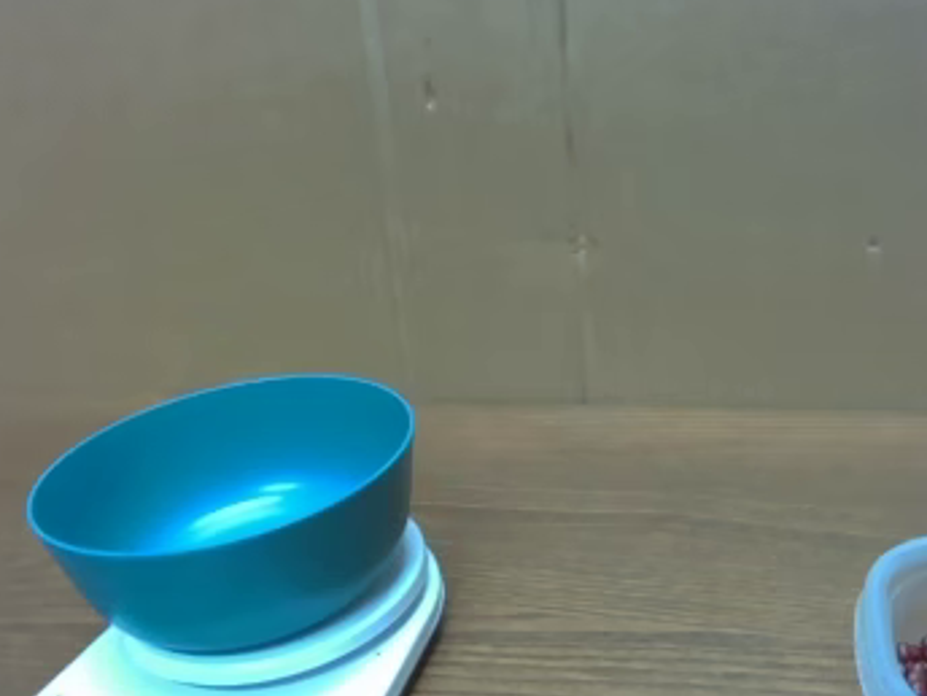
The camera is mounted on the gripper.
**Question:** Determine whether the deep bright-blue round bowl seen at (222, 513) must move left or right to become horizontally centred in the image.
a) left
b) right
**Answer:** b)

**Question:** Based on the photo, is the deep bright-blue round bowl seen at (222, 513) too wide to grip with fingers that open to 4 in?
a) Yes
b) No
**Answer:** a)

